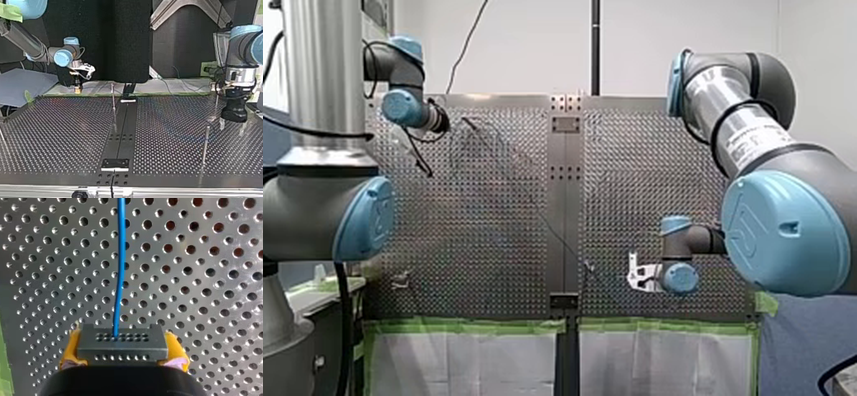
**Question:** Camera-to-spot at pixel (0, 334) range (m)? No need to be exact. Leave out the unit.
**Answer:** 0.32

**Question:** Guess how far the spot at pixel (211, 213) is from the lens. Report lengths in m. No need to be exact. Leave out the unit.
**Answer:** 0.21

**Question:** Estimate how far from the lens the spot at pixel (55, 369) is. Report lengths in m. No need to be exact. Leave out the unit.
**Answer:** 0.33

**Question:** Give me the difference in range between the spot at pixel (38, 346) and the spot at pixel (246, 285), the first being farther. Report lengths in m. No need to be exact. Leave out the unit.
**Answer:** 0.08

